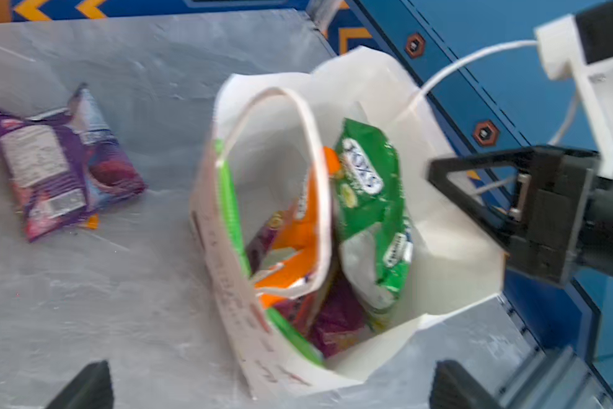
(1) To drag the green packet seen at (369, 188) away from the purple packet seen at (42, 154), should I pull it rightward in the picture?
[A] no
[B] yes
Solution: [B] yes
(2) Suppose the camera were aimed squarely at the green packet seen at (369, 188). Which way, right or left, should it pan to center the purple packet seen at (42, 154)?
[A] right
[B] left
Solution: [B] left
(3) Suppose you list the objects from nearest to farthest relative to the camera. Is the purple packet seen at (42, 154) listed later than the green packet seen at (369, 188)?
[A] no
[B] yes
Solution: [B] yes
